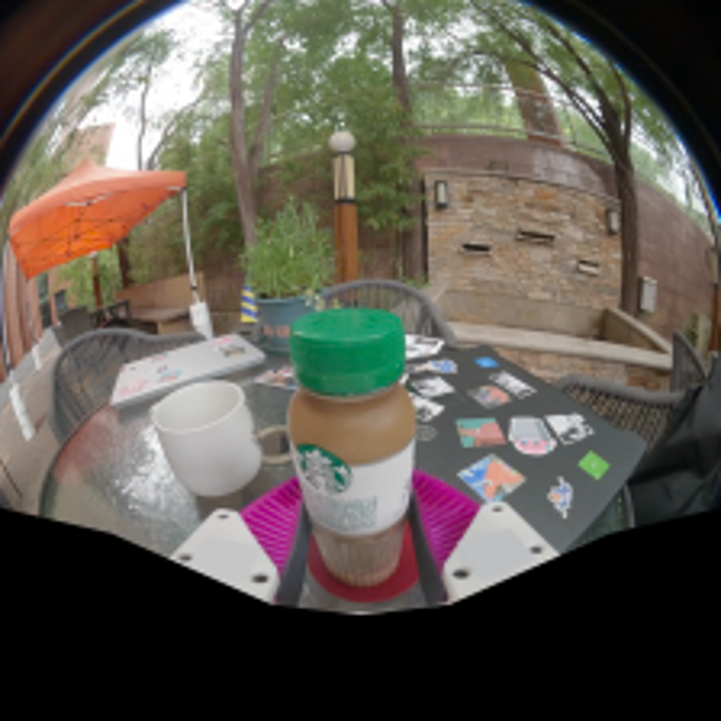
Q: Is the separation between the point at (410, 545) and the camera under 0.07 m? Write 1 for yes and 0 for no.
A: 0
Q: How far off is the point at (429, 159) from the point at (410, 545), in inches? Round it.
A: 140 in
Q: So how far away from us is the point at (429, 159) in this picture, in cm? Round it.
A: 261 cm
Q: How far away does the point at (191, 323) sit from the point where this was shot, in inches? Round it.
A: 121 in
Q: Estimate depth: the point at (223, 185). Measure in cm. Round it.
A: 283 cm
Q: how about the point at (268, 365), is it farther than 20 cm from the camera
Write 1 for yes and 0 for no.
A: 1
